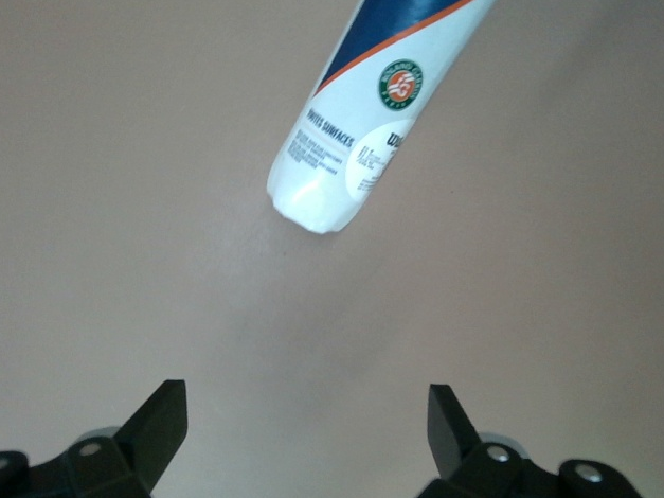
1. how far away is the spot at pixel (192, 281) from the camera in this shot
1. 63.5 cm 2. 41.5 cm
2.
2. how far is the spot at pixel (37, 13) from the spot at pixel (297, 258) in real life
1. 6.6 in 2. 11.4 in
2.
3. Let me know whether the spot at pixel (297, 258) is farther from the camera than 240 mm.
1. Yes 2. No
1.
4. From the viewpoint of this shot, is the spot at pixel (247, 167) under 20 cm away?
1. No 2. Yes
1.
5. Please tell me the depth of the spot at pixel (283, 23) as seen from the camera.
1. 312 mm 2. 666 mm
1.
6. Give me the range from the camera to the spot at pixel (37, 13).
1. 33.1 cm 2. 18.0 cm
1.
